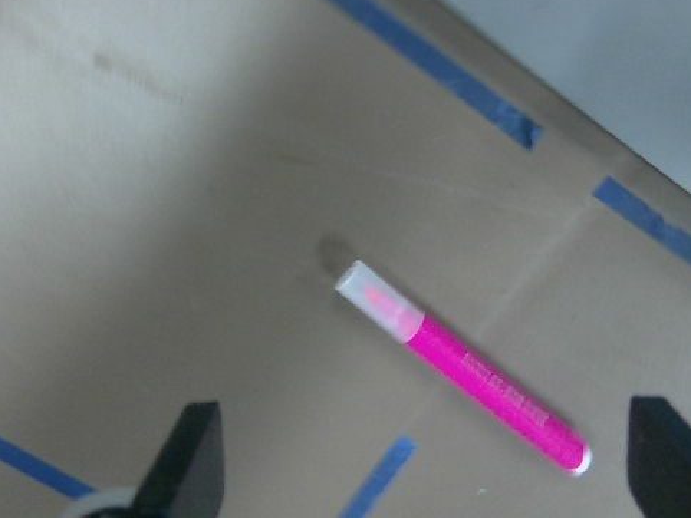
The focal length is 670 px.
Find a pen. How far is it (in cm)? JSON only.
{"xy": [408, 323], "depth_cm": 26.7}
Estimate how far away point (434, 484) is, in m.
0.298
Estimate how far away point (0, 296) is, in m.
0.278
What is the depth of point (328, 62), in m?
0.258
